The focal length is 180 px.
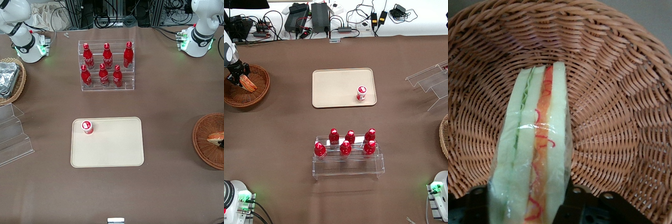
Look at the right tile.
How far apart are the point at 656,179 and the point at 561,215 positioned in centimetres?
14.4

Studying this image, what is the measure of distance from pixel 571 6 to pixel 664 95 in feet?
0.358

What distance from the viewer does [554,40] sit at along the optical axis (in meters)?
0.183

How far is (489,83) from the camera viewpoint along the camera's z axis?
0.202 metres

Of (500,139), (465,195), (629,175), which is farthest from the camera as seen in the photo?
(629,175)

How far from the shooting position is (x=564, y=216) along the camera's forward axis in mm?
84

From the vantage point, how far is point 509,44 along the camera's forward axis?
0.182 m

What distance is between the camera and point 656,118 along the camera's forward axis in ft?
0.586

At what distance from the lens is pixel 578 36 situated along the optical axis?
172 mm

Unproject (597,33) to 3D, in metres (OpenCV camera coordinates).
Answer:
(0.033, -0.069, 0.161)

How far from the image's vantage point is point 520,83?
0.166 metres

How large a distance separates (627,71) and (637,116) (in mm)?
51

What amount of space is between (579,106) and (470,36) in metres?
0.126

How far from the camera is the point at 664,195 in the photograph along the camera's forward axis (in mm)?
180

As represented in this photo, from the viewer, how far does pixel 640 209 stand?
0.635 ft

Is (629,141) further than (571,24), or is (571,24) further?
(629,141)

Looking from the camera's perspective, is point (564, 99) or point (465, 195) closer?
point (465, 195)

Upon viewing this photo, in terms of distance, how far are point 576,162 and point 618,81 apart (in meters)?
0.100

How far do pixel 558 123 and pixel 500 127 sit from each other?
4.08 inches

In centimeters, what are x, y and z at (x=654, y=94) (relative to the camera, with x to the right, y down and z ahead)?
(8.8, -1.6, 17.1)

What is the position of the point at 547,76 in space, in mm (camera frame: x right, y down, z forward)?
(-11, -32, 163)

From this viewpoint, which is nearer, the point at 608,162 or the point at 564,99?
the point at 564,99

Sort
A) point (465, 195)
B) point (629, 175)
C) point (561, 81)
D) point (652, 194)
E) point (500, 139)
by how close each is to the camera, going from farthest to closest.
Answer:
1. point (629, 175)
2. point (652, 194)
3. point (561, 81)
4. point (500, 139)
5. point (465, 195)
